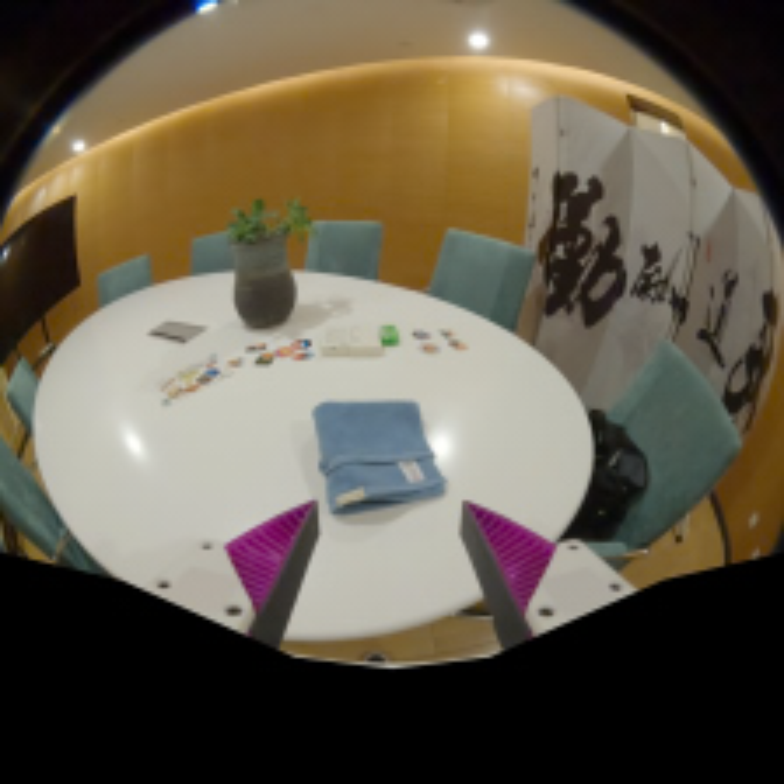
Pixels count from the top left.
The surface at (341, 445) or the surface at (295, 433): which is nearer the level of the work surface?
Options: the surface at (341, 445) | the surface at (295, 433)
the surface at (295, 433)
